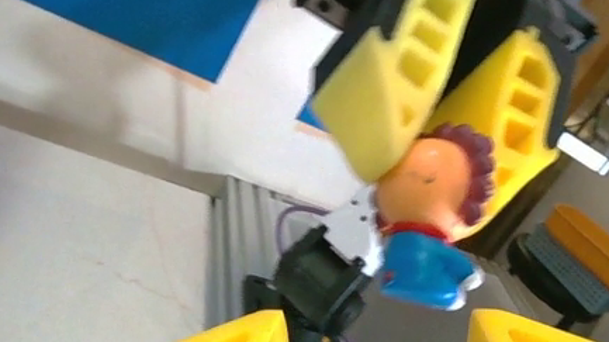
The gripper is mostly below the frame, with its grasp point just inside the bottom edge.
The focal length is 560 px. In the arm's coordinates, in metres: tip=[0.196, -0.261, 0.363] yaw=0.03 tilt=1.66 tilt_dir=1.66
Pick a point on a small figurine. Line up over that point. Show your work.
Small figurine: at (435, 193)
Where the gripper would land: below the picture
Error right in the picture ≈ 0.010 m
Error up in the picture ≈ 0.047 m
Picture right, in the arm's axes = (cos(yaw), sin(yaw)) = (cos(0.03), sin(0.03)) = (1.000, 0.030)
Picture up, in the arm's axes = (-sin(yaw), cos(yaw)) = (-0.030, 1.000)
Move = error right × picture right + error up × picture up = 0.010 × (1.000, 0.030) + 0.047 × (-0.030, 1.000) = (0.009, 0.047) m
New position = tip + move = (0.196, -0.261) + (0.009, 0.047) = (0.205, -0.214) m
Distance to move = √(0.009² + 0.047²) = 0.048 m
Already lined up (within 0.02 m)? 0.048 ≥ 0.02, so no
